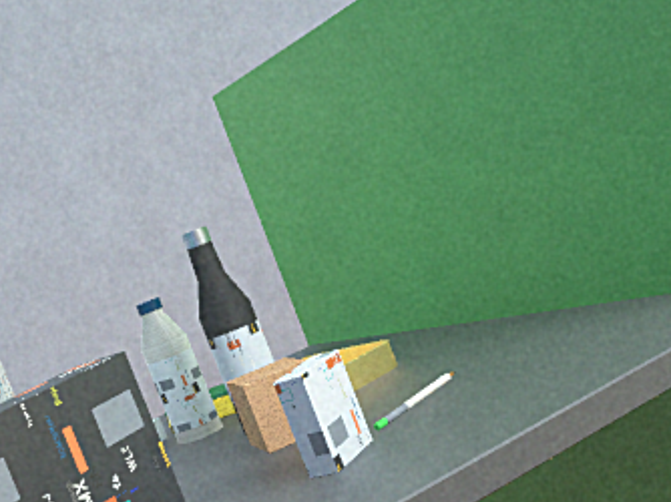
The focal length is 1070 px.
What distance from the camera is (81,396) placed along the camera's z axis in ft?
2.664

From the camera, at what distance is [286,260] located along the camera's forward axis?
1.662m

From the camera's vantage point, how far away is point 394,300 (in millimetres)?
1475

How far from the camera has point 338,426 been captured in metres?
0.901

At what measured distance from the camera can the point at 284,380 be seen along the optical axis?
0.882 metres

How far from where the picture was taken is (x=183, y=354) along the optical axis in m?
1.245

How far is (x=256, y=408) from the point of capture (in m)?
1.036

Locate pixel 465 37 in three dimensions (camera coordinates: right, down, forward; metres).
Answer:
(0.137, -0.229, 1.215)

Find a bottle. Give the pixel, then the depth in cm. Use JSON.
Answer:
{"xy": [177, 376], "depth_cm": 123.9}

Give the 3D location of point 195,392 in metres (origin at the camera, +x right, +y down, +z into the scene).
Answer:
(-0.162, 0.166, 1.246)

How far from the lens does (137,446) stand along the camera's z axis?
0.847m
